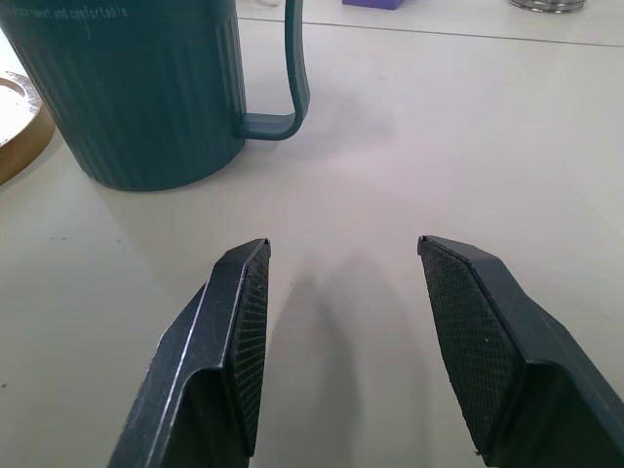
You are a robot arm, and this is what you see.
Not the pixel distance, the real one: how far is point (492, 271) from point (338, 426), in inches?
2.2
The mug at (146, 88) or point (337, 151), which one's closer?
mug at (146, 88)
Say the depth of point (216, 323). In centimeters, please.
6.4
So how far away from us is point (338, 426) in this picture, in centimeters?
9.9
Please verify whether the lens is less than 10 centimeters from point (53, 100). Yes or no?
no
